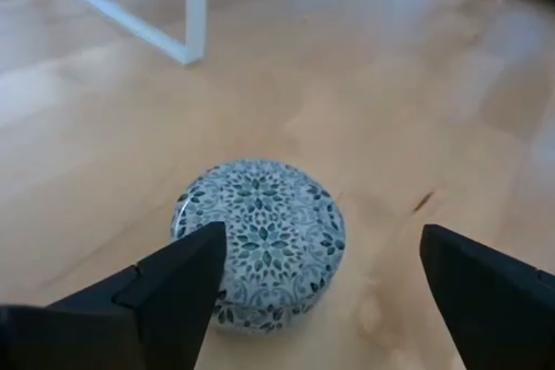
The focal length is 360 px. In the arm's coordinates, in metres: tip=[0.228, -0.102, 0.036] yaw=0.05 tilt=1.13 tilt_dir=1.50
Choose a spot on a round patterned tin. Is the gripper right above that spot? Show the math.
Round patterned tin: at (258, 244)
Going straight down, the gripper lands at: (311, 258)
Gap right in the picture ~ -0.017 m
Gap up in the picture ~ 0.003 m
Picture right, in the arm's axes = (cos(yaw), sin(yaw)) = (cos(0.05), sin(0.05)) = (0.999, 0.050)
Picture up, in the arm's axes = (-sin(yaw), cos(yaw)) = (-0.050, 0.999)
Move = gap right * picture right + gap up * picture up = -0.017 * (0.999, 0.050) + 0.003 * (-0.050, 0.999) = (-0.017, 0.002) m
Goal = tip + move = (0.228, -0.102) + (-0.017, 0.002) = (0.211, -0.100) m
Length of the move = sqrt((-0.017)**2 + 0.002**2) = 0.017 m
Lined up (within 0.02 m)? 0.017 < 0.02, so yes
